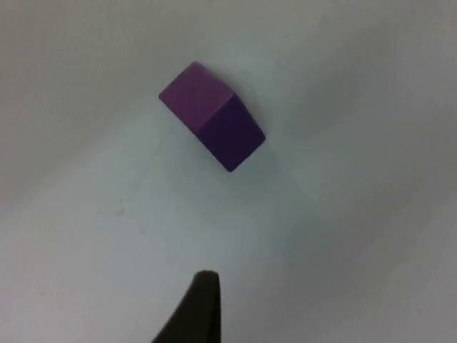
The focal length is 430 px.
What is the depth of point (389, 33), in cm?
24.6
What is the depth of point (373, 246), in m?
0.251
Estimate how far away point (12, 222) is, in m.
0.232
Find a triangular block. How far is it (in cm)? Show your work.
Location: (212, 116)
Endpoints: (178, 75), (251, 153)
Apparent size = sqrt((251 - 178)^2 + (153 - 75)^2) = 107 px
Actual size ≈ 5.6 cm
Depth = focal length * actual size / apparent size = 430 * 5.6 / 107 = 22.5 cm
